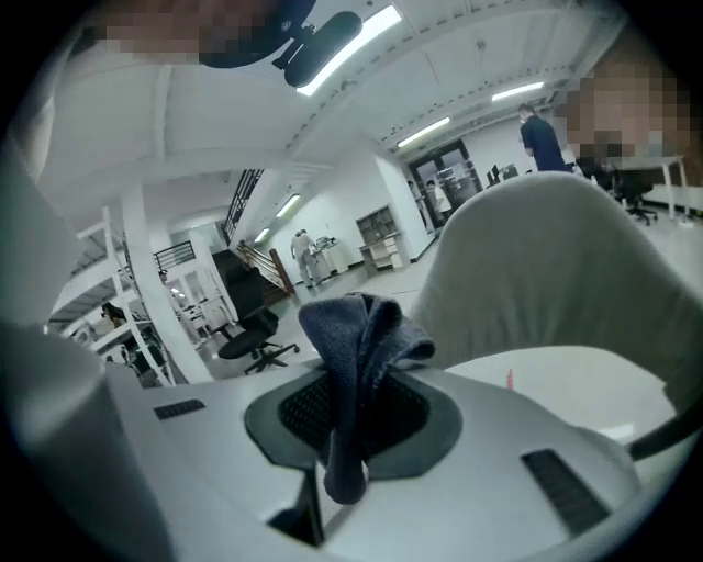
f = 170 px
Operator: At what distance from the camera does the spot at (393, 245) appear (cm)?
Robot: About 290.5 cm.
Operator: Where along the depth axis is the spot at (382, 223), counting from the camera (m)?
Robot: About 3.162 m.
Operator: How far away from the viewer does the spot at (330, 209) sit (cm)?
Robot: About 383.9 cm.
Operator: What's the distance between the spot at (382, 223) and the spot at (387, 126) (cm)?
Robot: About 203.9 cm.
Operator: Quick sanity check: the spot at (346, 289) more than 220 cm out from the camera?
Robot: Yes.
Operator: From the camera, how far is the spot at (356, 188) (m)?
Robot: About 3.254 m.
